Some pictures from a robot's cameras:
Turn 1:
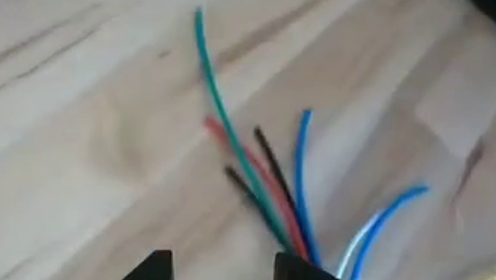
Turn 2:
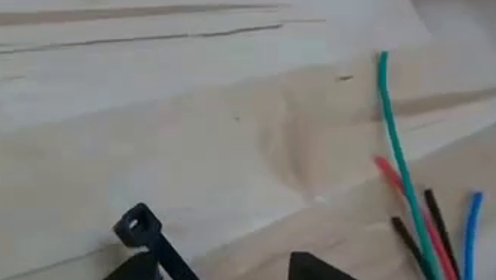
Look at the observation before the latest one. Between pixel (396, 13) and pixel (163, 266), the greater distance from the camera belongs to pixel (396, 13).
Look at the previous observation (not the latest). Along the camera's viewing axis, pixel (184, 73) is 8 inches out.
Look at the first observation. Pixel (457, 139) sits 10 inches from the camera.
